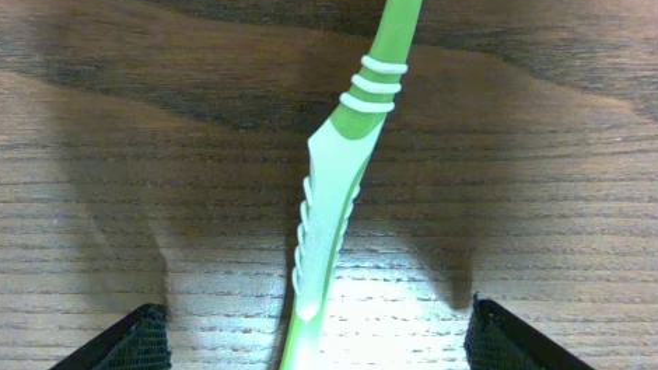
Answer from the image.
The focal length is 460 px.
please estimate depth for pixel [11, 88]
about 3.2 inches
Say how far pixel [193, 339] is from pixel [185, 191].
about 1.4 inches
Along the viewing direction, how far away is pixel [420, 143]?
about 3.6 inches
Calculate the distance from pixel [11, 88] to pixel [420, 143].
about 3.1 inches
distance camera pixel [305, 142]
about 3.5 inches
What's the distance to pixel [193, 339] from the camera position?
about 4.0 inches
